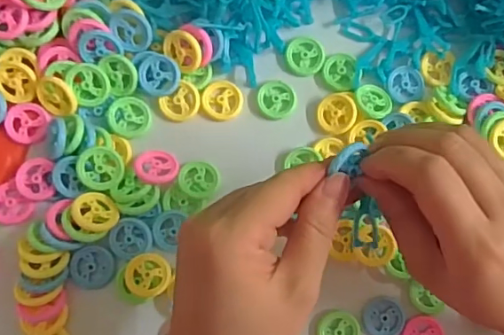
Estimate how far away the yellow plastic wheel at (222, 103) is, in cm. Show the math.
Endpoints: (200, 100), (244, 100)
Physical size ≈ 3.2 cm
Size in the image = 244 − 200 = 44 px
Focal length ≈ 500 px
Distance from the camera = focal length × physical size ÷ size in the image = 500 × 3.2 ÷ 44 = 36.4 cm
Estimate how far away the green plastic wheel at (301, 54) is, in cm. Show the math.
Endpoints: (282, 56), (325, 56)
Physical size ≈ 3.2 cm
Size in the image = 325 − 282 = 43 px
Distance from the camera = focal length × physical size ÷ size in the image = 500 × 3.2 ÷ 43 = 37.2 cm
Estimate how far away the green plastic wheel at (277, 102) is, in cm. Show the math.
Endpoints: (253, 100), (297, 100)
Physical size ≈ 3.2 cm
Size in the image = 297 − 253 = 44 px
Distance from the camera = focal length × physical size ÷ size in the image = 500 × 3.2 ÷ 44 = 36.4 cm
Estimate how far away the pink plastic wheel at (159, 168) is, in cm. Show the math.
Endpoints: (133, 168), (179, 168)
Physical size ≈ 3.3 cm
Size in the image = 179 − 133 = 46 px
Distance from the camera = focal length × physical size ÷ size in the image = 500 × 3.3 ÷ 46 = 35.9 cm
